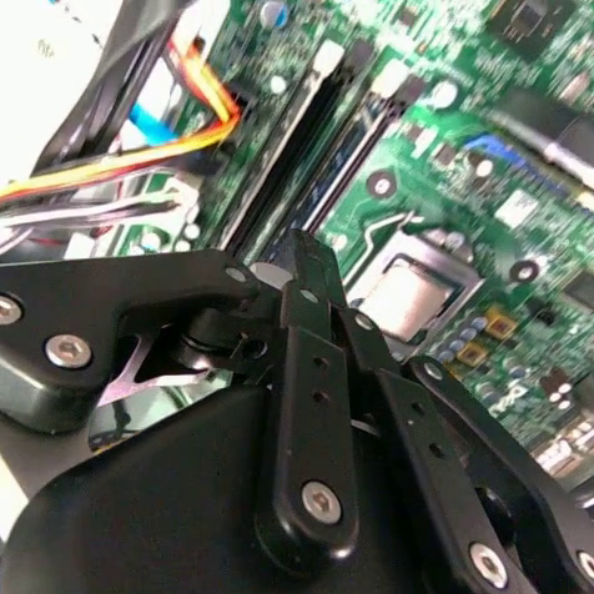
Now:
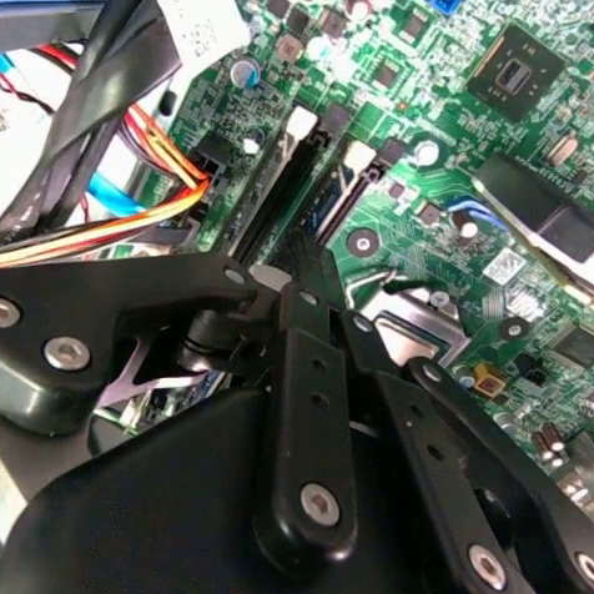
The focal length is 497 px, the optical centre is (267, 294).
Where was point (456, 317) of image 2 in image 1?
[469, 259]
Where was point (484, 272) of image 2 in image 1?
[497, 214]
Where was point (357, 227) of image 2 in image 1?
[376, 170]
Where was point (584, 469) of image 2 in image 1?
[590, 411]
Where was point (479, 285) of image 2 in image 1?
[493, 227]
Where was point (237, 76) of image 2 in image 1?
[266, 18]
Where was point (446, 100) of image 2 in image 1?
[463, 42]
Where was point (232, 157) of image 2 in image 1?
[259, 100]
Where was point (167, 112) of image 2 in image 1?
[200, 52]
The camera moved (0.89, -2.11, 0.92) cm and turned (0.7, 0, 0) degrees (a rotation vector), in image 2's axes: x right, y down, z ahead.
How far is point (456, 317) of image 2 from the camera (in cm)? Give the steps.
Match in image 1: (469, 259)
Lens distortion: small
Without the rotation = (469, 259) rotated by (-0.7, 0, 0) degrees = (469, 265)
Shift in y = 265 − 317 = -52 px
Pixels from centre = 265 − 294 = -29 px
Depth = (focal length × move down − pixels from centre × move ahead) ÷ shift = (497 × (-2.11) − (-29) × 0.92) ÷ (-52) = (-1048.67 − (-26.68)) ÷ (-52) = -1021.99 ÷ (-52) = 19.7 cm
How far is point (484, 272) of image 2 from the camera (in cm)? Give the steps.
Match in image 1: (497, 214)
Lens distortion: small
Without the rotation = (497, 214) rotated by (-0.7, 0, 0) degrees = (497, 220)
Shift in y = 220 − 272 = -52 px
Pixels from centre = 220 − 294 = -74 px
Depth = (focal length × move down − pixels from centre × move ahead) ÷ shift = (497 × (-2.11) − (-74) × 0.92) ÷ (-52) = (-1048.67 − (-68.08)) ÷ (-52) = -980.59 ÷ (-52) = 18.9 cm
